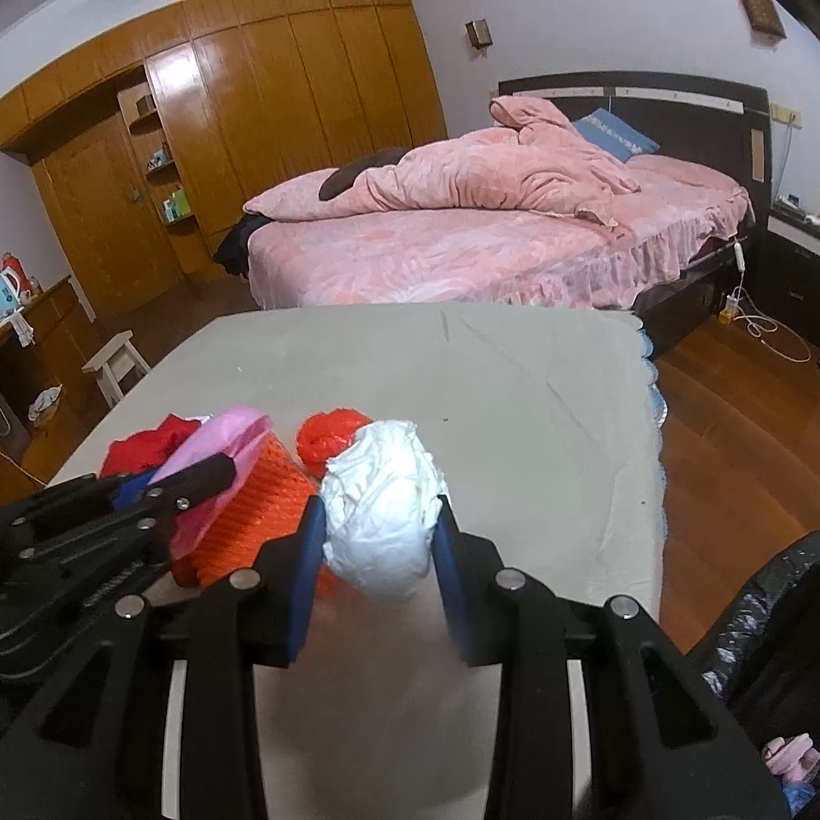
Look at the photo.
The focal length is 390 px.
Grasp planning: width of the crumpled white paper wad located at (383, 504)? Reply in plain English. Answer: For the crumpled white paper wad located at (383, 504), the width is 38 millimetres.
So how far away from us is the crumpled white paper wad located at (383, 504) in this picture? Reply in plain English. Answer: Measured from the camera, the crumpled white paper wad located at (383, 504) is 105 millimetres away.
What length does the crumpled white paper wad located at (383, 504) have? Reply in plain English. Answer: The object referred to as the crumpled white paper wad located at (383, 504) is roughly 54 millimetres long.
